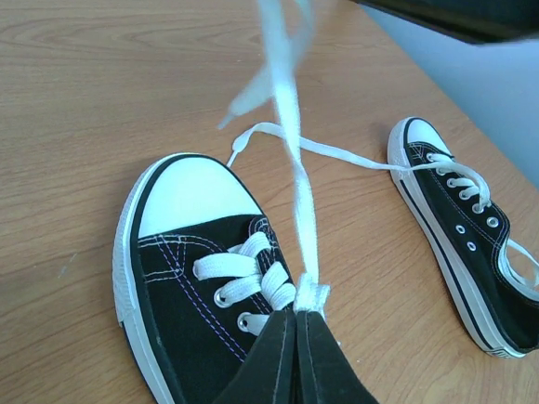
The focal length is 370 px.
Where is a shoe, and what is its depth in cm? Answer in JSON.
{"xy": [201, 274], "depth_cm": 16.7}
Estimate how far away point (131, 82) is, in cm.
28.1
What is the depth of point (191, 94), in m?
0.306
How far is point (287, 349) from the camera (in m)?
0.074
